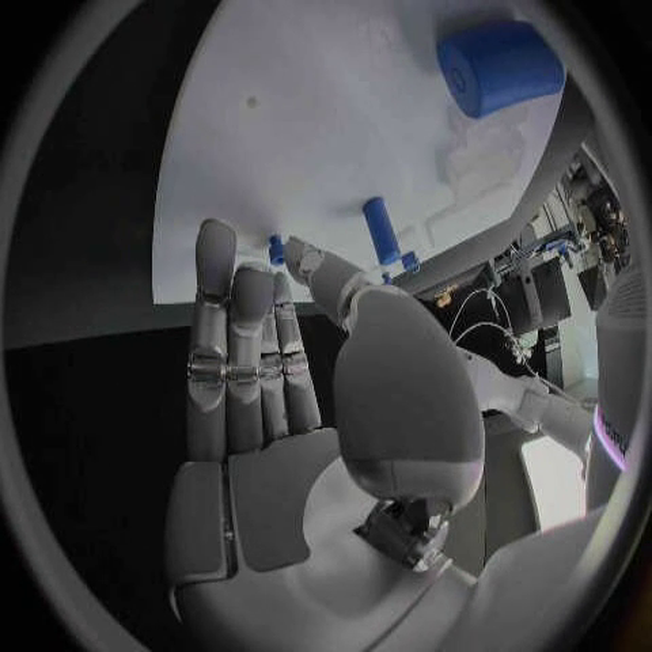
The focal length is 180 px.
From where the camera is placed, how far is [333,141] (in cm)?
7.6

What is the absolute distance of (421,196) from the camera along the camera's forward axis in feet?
0.438

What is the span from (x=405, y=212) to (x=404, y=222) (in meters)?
0.017

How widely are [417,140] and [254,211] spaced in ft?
0.355

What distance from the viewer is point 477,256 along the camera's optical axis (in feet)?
1.372

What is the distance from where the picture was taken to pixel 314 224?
134 mm

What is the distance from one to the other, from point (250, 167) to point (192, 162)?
1.14 inches

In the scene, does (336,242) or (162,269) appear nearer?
(162,269)

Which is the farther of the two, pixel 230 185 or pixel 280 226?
pixel 280 226

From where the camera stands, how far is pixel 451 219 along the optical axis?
176 mm

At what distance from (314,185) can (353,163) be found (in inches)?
1.02

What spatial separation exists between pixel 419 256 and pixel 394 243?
0.208 meters

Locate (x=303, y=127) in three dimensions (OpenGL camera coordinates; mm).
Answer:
(-8, 72, -64)

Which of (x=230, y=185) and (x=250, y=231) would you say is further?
(x=250, y=231)

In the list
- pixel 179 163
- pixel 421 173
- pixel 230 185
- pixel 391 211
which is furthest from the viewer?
pixel 391 211

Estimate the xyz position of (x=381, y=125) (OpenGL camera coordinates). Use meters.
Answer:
(0.032, 0.084, -0.071)

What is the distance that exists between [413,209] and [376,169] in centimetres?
7.6

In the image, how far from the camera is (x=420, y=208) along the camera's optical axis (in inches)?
5.95

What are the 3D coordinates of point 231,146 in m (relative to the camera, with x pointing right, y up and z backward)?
(-0.039, 0.064, -0.061)

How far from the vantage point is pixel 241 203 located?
3.61 inches

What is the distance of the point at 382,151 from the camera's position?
0.087m

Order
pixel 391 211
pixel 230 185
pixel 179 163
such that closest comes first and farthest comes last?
pixel 179 163
pixel 230 185
pixel 391 211

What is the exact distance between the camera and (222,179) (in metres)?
0.074
